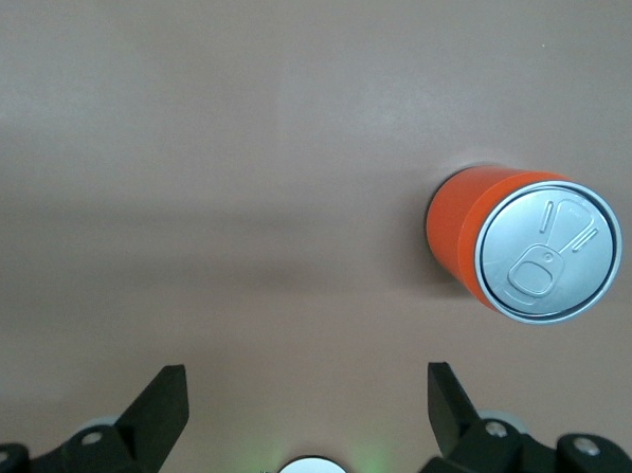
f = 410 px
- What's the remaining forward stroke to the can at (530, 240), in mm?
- approximately 283 mm
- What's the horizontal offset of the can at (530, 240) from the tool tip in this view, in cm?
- right: 22.8 cm
